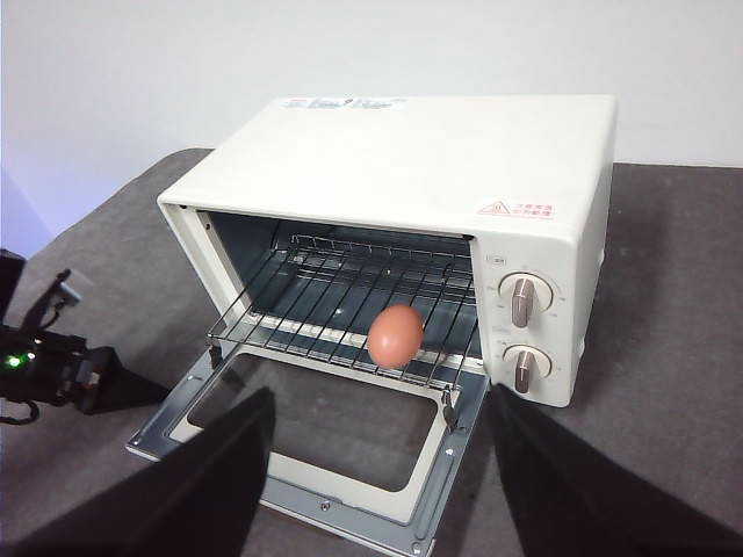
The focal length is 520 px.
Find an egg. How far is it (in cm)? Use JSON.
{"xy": [396, 331], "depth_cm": 42.6}
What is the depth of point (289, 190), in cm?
42.7
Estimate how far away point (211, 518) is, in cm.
8.7
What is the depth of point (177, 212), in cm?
46.7
